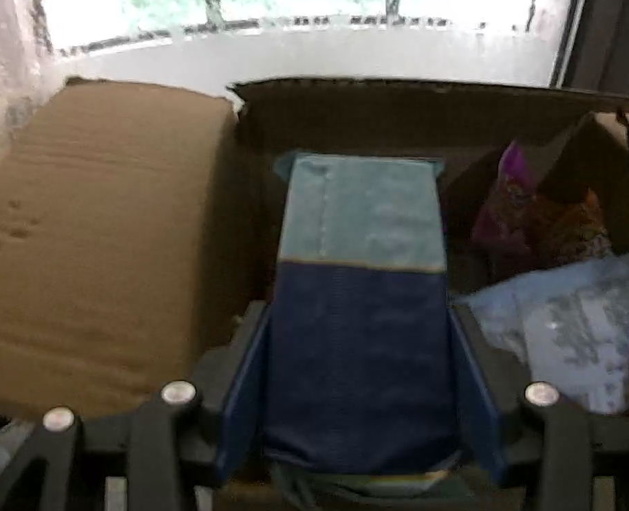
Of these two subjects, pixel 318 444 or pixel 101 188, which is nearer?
pixel 318 444

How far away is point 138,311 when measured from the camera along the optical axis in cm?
13.4

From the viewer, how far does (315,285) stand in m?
0.12

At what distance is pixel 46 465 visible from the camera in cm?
6.2

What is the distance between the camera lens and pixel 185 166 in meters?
0.19

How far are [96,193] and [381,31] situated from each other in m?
0.27

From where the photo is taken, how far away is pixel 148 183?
176 millimetres

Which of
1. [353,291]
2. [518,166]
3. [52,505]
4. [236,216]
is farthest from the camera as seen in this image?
[518,166]

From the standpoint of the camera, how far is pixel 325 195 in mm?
135

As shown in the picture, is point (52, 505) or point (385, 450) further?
point (385, 450)

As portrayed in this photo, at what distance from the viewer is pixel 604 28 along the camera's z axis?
28.4 centimetres

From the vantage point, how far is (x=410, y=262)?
0.12 meters

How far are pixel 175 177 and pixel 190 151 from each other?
0.02 m

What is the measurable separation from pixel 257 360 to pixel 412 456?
1.75 inches

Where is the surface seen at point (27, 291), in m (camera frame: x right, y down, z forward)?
(-0.100, 0.015, 0.122)

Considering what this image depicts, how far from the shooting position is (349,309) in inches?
4.41

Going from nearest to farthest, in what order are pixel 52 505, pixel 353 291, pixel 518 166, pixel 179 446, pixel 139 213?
pixel 52 505 → pixel 179 446 → pixel 353 291 → pixel 139 213 → pixel 518 166

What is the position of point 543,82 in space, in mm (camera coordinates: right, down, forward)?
(245, -183, 377)

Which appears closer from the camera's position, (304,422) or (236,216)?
(304,422)

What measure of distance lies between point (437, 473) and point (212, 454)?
5.6 cm

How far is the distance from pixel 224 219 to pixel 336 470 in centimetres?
13.8

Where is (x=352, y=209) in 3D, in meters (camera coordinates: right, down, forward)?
(0.012, -0.014, 0.132)

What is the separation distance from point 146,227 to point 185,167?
4.5cm
